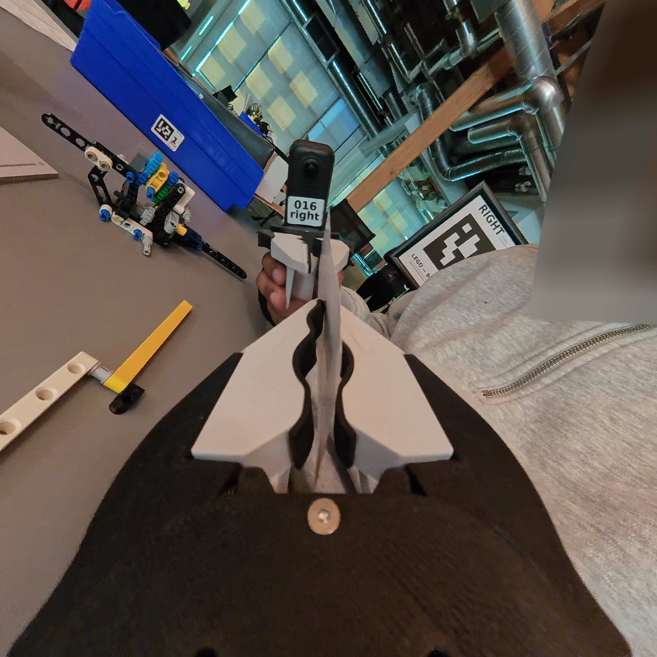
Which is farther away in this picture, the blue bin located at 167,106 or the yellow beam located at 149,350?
blue bin
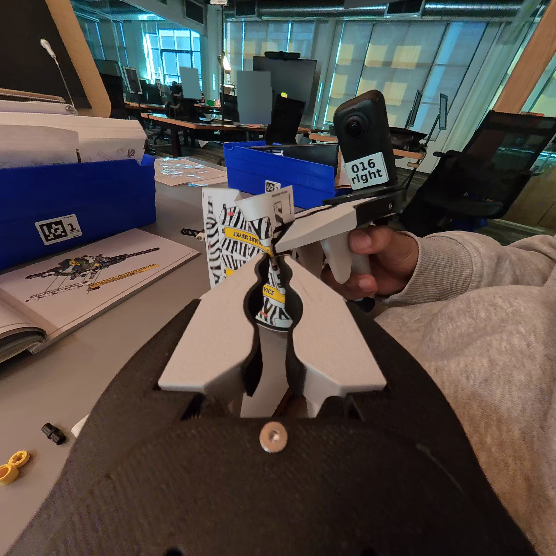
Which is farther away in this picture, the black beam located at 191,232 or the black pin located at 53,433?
black beam
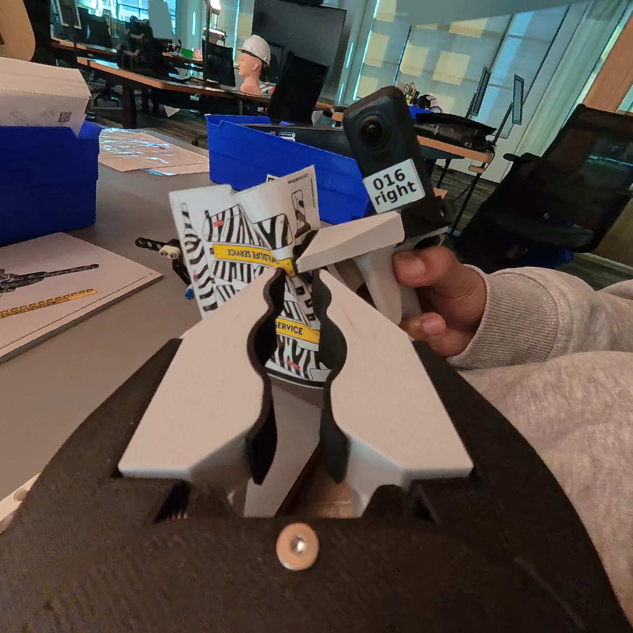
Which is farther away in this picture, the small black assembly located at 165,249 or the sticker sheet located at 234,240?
small black assembly
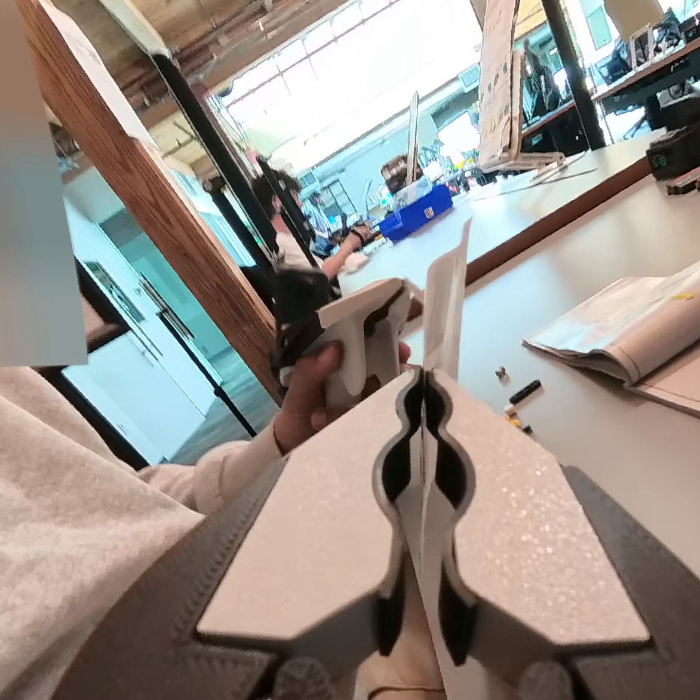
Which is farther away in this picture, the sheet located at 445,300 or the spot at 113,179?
spot at 113,179
